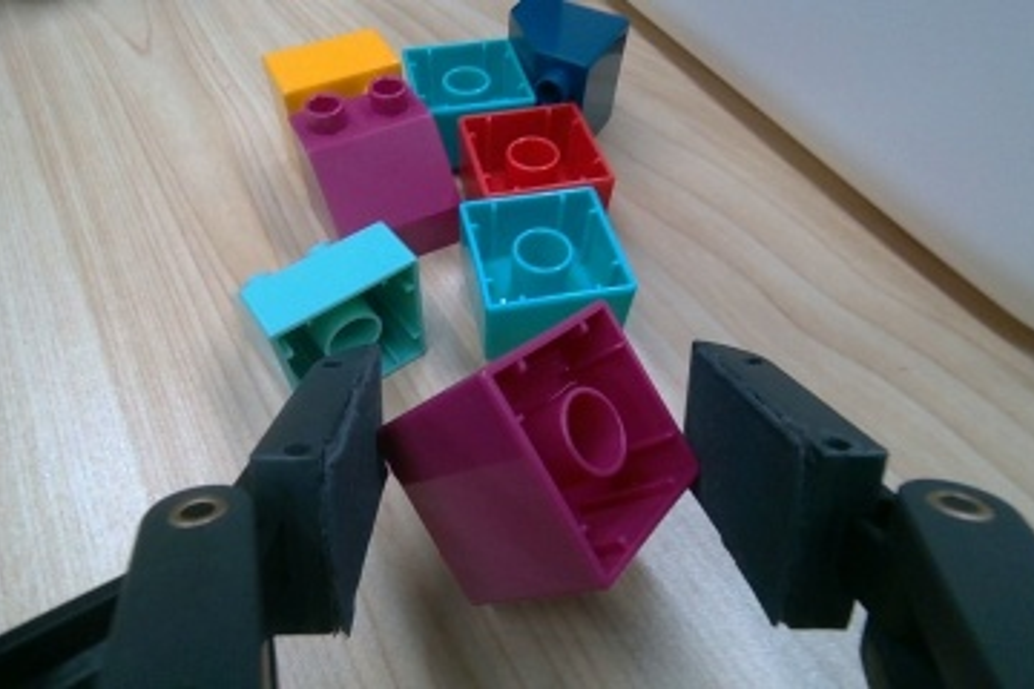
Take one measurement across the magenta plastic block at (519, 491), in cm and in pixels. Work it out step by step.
Actual span ≈ 3.8 cm
Edge pixels: (433, 542), (664, 408)
Apparent span = √((664 - 433)² + (542 - 408)²) = 267 px
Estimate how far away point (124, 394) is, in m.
0.138
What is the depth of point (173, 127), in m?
0.192
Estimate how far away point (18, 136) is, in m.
0.189
